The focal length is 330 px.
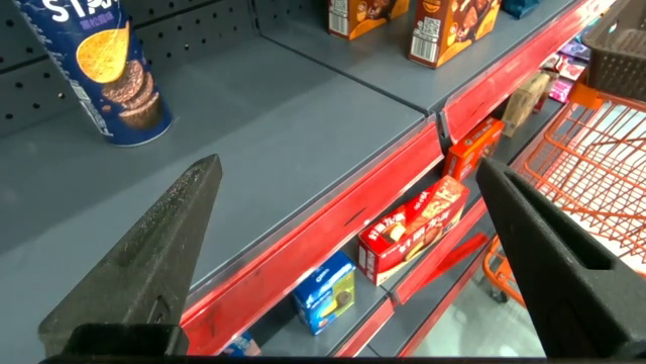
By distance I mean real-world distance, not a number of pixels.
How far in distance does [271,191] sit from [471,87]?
240mm

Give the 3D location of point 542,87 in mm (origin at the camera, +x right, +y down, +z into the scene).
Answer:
(526, -229, 783)

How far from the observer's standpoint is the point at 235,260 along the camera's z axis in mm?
217

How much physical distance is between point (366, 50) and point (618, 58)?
393 millimetres

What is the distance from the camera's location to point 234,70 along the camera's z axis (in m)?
0.39

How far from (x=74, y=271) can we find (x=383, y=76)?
1.076 ft

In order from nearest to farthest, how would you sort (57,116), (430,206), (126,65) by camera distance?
(126,65) < (57,116) < (430,206)

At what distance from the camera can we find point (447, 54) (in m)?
0.37

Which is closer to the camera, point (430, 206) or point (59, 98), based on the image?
point (59, 98)

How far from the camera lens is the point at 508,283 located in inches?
33.76

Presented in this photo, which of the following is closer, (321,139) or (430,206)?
(321,139)

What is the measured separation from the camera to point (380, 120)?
31.4cm

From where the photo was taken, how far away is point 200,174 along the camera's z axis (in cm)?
11.1

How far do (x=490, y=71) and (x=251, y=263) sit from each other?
1.071 ft

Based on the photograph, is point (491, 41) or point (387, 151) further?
point (491, 41)

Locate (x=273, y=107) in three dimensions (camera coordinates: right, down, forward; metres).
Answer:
(-0.049, -0.077, 0.337)

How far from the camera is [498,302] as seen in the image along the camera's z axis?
88.6cm

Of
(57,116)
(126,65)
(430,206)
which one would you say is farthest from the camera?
(430,206)

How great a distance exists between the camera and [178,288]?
9.0 centimetres

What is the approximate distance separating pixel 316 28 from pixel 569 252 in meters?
0.45

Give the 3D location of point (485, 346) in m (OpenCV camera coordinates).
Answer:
(0.407, 0.402, 0.816)

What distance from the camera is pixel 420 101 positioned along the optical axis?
332 millimetres

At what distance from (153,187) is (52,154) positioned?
11.8 cm
